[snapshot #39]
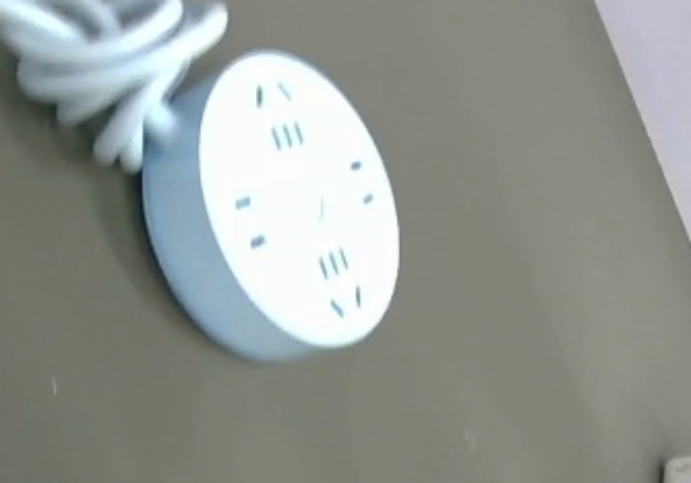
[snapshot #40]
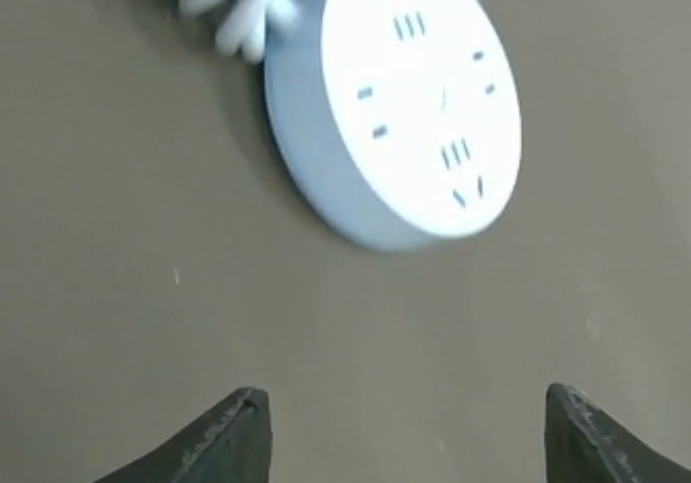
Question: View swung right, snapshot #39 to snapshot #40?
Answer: no

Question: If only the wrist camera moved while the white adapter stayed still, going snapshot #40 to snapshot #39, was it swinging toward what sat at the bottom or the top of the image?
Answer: the top

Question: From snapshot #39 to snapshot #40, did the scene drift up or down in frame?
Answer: up

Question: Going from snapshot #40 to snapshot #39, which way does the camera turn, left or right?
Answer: right

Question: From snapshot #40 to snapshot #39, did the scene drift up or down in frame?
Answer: down

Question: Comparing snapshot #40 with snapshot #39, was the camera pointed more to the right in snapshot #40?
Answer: no

